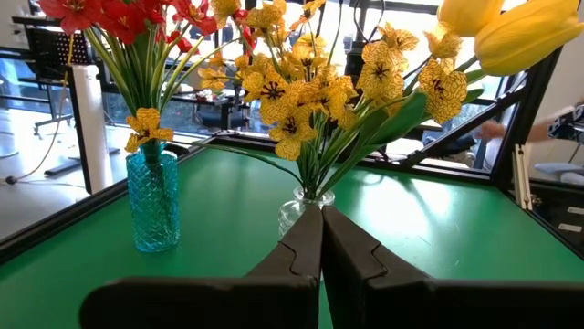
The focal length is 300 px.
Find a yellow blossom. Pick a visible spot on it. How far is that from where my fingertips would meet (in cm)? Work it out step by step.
Where the fingertips would meet: at (322, 220), depth: about 11.0 cm
Yellow blossom: at (293, 132), depth: about 18.2 cm
Forward = object depth - fingertip depth = 18.2 - 11.0 = 7.2 cm
Right of the fingertips: about -1.1 cm
Down from the fingertips: about -4.1 cm
Straight-line distance = sqrt(forward^2 + right^2 + down^2) = sqrt(7.2^2 + (-1.1)^2 + (-4.1)^2) = 8.4 cm
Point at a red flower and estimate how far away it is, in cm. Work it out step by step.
Pixel: (193, 14)
Edges: (173, 17), (213, 17)
Size in the image = 213 - 173 = 40 px
True size: about 3.0 cm
Distance from the camera = focal length * true size / size in the image = 300 * 3.0 / 40 = 22.5 cm
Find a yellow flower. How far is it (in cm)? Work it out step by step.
Pixel: (443, 86)
Edges: (420, 83), (460, 102)
Size in the image = sqrt((460 - 420)^2 + (102 - 83)^2) = 44 px
True size: about 2.5 cm
Distance from the camera = focal length * true size / size in the image = 300 * 2.5 / 44 = 17.0 cm
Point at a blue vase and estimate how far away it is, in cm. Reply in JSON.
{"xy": [151, 164], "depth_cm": 32.3}
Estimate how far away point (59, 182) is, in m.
2.690
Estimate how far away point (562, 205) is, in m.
0.712
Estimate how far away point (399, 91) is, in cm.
20.5
